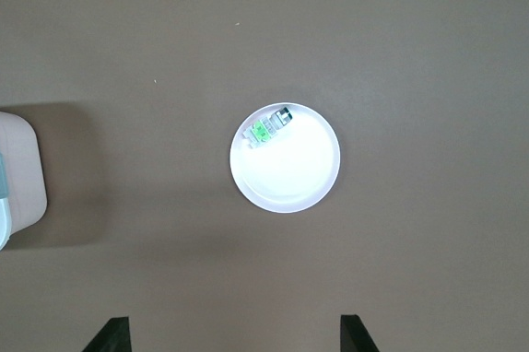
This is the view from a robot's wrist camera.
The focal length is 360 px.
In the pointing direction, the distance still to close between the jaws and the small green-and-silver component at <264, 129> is 43.2 cm.
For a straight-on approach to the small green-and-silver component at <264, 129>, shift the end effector 2.3 cm to the right and 11.4 cm up.
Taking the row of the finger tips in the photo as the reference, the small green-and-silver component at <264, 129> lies above it.
